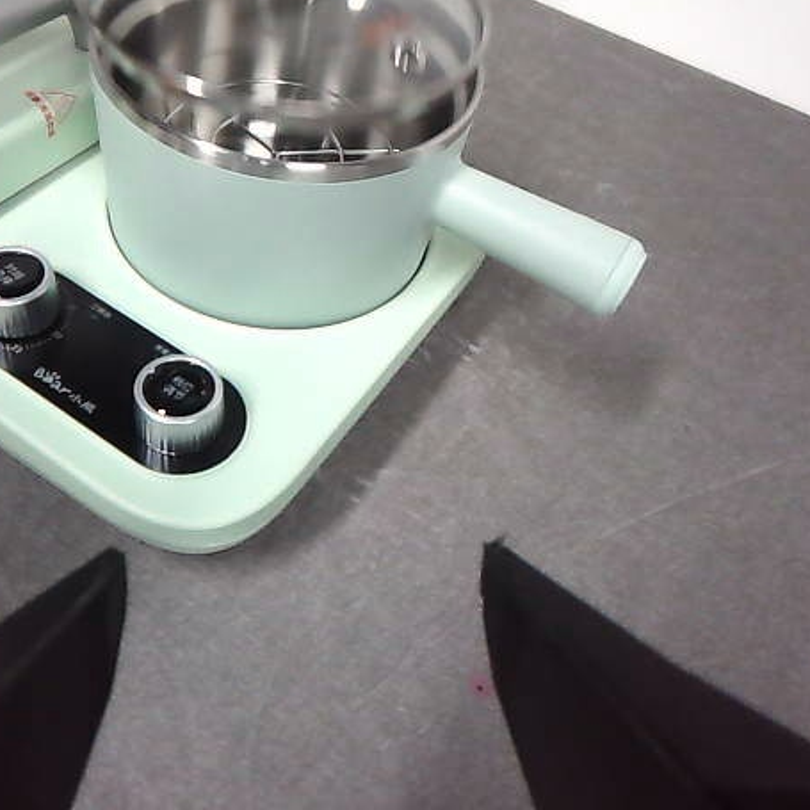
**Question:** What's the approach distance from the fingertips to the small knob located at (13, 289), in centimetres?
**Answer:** 20

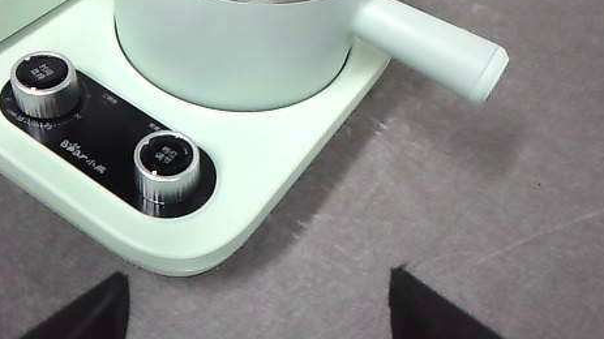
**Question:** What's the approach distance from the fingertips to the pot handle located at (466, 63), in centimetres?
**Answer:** 19

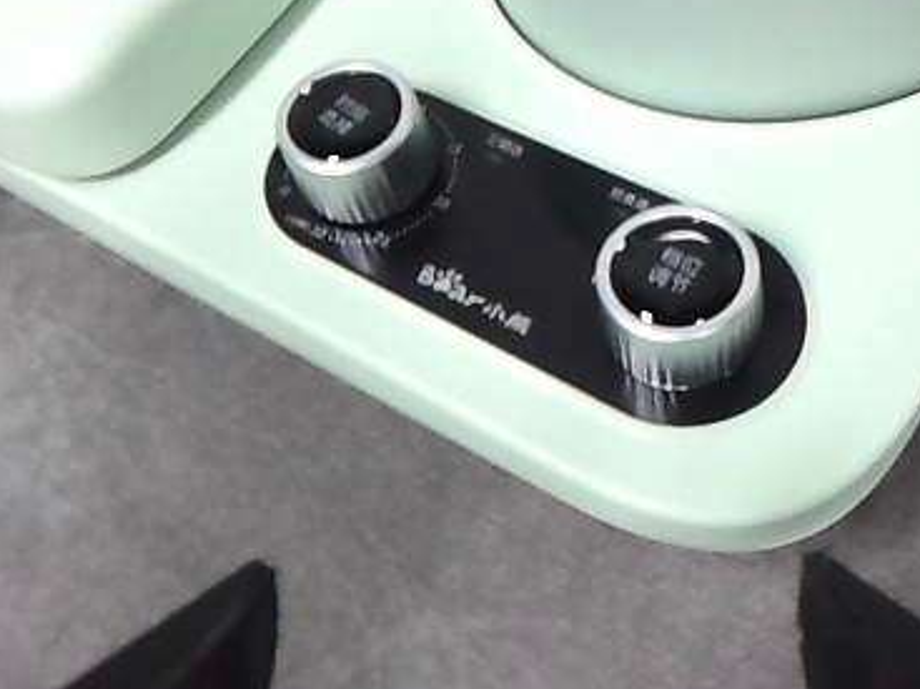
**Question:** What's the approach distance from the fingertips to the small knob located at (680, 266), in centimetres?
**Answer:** 11

